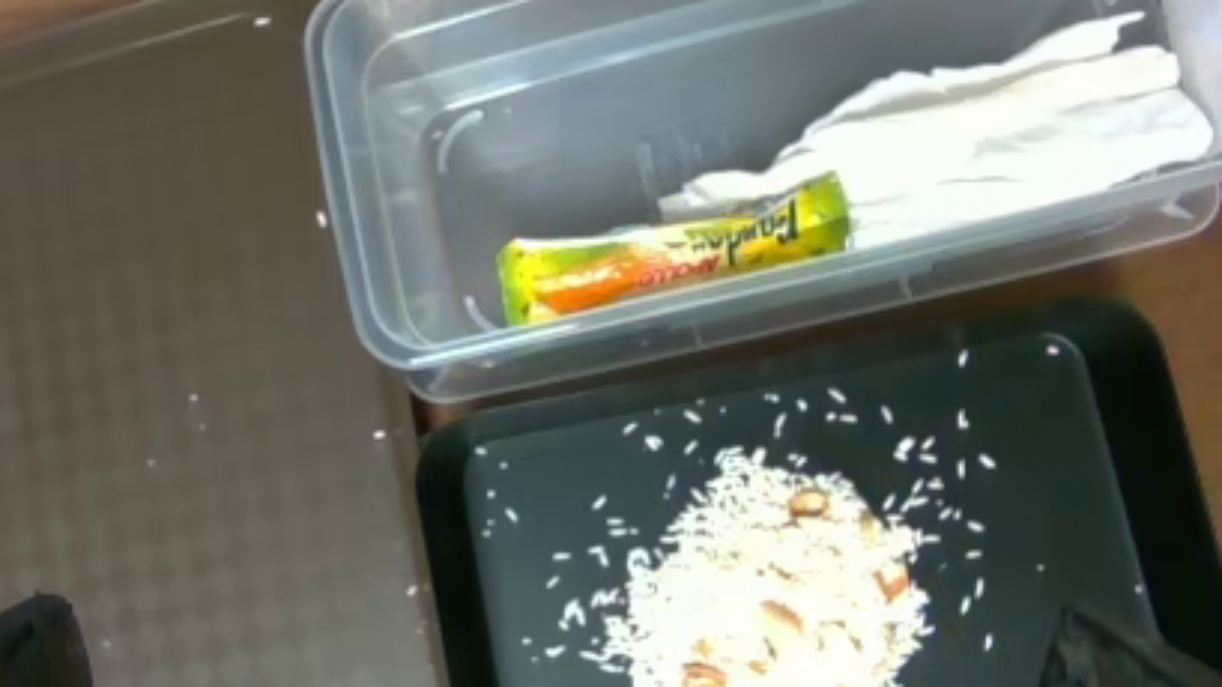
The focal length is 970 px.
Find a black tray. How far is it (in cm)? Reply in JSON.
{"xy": [1127, 398], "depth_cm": 35.8}
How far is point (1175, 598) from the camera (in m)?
0.348
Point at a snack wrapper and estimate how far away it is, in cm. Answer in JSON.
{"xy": [670, 264], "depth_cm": 36.6}
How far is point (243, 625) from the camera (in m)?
0.399
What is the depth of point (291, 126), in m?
0.425
